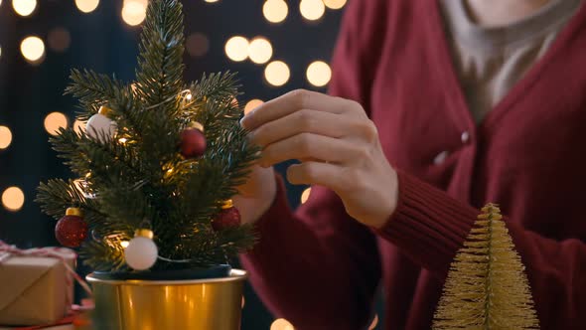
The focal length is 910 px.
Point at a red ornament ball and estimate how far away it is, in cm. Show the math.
Pixel: (71, 229)
Opposite edges: (68, 247), (75, 208)
Size in the image = √((75 - 68)² + (247 - 208)²) = 40 px
True size ≈ 3.9 cm
Distance = focal length · true size / size in the image = 910 · 3.9 / 40 = 88.7 cm
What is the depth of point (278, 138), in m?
1.01
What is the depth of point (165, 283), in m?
0.85
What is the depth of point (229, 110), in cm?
97.4
